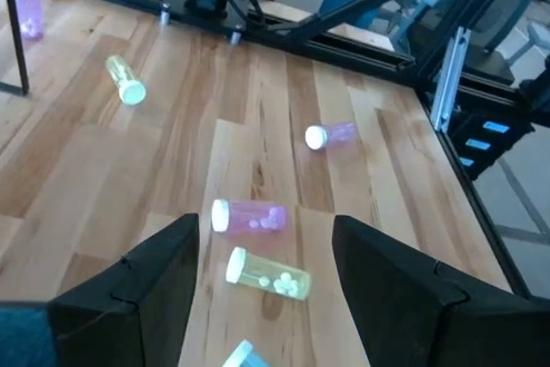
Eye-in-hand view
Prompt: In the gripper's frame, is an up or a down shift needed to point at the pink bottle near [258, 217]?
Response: down

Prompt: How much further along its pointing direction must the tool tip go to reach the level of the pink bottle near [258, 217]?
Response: 181mm

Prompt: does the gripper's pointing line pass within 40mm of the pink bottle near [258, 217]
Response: no

